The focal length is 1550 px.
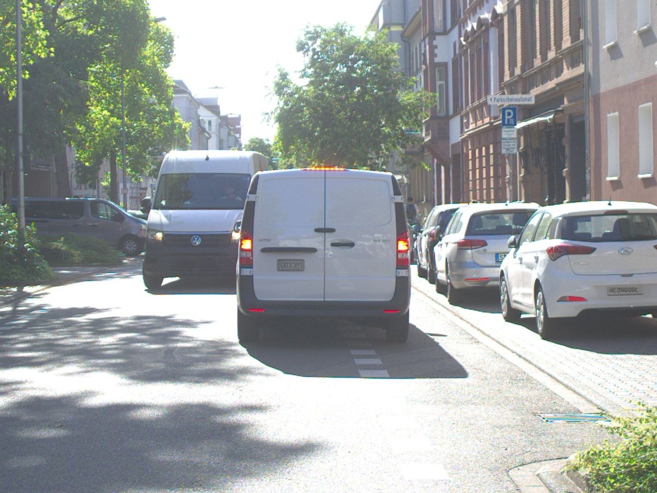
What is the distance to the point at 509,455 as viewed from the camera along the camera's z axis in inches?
380

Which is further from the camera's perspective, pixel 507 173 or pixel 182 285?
pixel 507 173

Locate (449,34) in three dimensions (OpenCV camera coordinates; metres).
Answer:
(5.17, -8.98, 65.81)

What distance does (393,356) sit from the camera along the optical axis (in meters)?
15.6

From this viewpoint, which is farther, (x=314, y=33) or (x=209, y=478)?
(x=314, y=33)

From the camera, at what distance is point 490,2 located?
54422 millimetres

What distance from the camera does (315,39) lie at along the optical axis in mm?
55862

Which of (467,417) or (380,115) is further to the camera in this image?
(380,115)

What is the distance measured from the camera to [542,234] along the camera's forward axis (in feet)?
60.7

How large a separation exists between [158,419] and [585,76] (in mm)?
27451

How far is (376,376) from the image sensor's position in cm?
1381

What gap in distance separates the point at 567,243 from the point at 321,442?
722 cm

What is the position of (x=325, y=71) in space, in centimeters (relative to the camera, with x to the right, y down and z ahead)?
(-10, -637, 5654)

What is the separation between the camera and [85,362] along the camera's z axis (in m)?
15.1

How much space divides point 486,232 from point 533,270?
4241 mm

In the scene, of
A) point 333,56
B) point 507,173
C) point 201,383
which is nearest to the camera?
point 201,383

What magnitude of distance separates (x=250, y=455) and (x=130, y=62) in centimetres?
4716

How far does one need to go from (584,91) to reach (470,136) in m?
26.0

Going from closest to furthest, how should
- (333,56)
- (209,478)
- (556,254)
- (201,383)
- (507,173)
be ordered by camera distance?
(209,478)
(201,383)
(556,254)
(507,173)
(333,56)

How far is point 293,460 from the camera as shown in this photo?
31.0 ft

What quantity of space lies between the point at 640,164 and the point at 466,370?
18063 millimetres

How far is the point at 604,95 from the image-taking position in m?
34.7

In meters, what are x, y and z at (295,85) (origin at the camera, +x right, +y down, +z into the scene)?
(-1.19, -5.77, 55.81)
